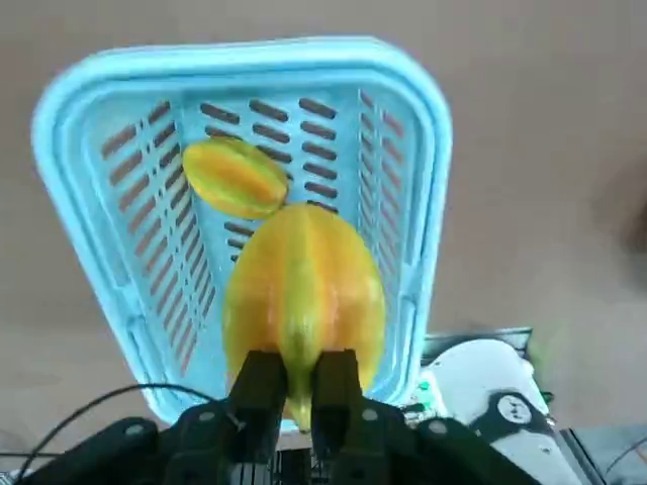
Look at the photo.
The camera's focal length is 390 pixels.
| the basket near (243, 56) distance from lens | 19.2 cm |
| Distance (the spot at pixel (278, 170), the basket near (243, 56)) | 19.7 cm |
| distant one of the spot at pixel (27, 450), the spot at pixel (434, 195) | The spot at pixel (27, 450) |
